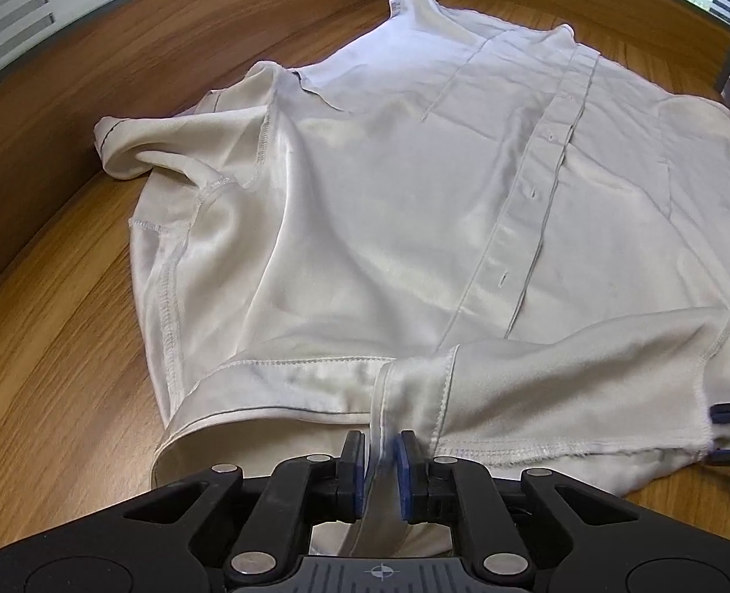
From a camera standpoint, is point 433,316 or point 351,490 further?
point 433,316

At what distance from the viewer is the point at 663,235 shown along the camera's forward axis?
0.839 feet

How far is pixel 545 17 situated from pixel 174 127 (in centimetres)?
61.9

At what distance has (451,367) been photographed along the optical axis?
0.16 m

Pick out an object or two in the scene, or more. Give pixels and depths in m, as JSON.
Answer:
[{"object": "short sleeve", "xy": [157, 149], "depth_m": 0.300}, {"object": "cream satin button-up shirt", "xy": [416, 213], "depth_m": 0.274}, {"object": "wooden worktop", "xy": [43, 304], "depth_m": 0.245}]

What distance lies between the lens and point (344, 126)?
1.089 feet

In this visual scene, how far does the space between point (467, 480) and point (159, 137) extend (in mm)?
323

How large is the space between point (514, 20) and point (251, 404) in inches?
25.86

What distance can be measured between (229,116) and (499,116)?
0.23m

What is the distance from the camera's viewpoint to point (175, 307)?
0.23m

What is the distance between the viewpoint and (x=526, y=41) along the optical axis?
1.544 feet

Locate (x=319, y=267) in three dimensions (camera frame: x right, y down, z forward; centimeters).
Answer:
(-2.5, -1.6, 23.7)

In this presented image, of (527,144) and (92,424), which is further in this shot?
(527,144)

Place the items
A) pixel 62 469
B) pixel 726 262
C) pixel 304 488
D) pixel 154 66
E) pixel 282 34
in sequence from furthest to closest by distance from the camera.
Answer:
pixel 282 34, pixel 154 66, pixel 726 262, pixel 62 469, pixel 304 488

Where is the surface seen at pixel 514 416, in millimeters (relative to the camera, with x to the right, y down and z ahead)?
(61, 48, 163)

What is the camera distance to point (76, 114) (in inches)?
10.57

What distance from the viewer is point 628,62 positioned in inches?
18.99

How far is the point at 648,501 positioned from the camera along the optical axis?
0.15m
